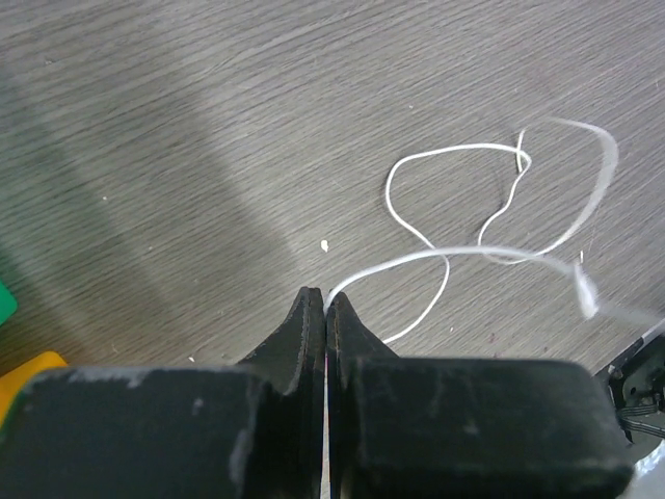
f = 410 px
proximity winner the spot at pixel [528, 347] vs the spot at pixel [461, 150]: the spot at pixel [461, 150]
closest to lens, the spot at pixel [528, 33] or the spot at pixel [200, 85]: the spot at pixel [200, 85]
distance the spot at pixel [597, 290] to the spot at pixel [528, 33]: 18 cm
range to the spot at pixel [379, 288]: 22 cm
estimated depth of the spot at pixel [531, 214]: 25 cm
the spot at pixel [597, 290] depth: 28 cm
